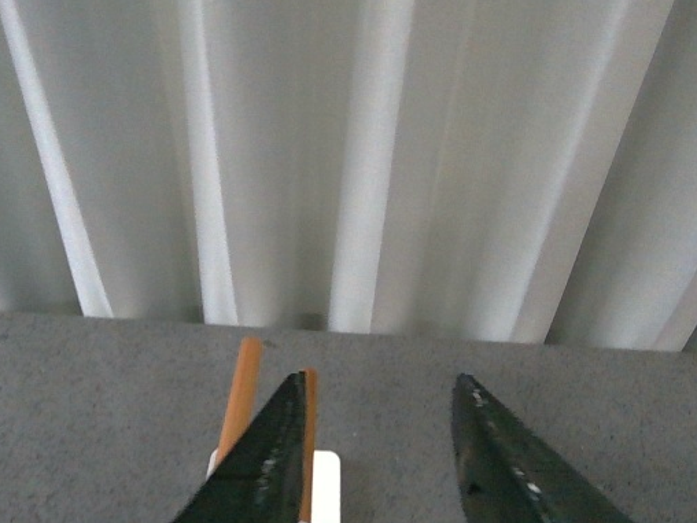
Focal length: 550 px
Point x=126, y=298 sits 0.595 m from the camera.
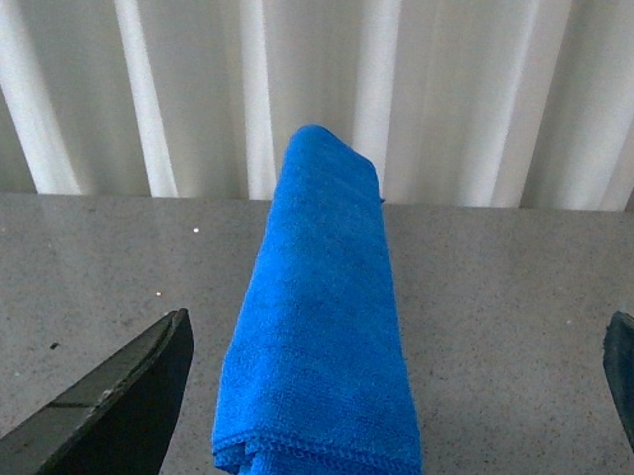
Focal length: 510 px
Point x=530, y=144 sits 0.660 m from the camera.
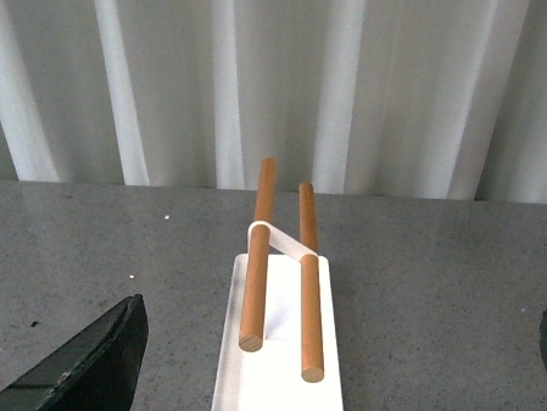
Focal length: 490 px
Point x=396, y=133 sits 0.693 m from the camera.
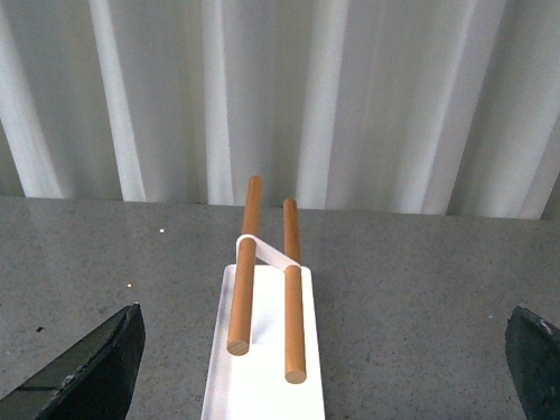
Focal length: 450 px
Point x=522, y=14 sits 0.587 m from the camera.
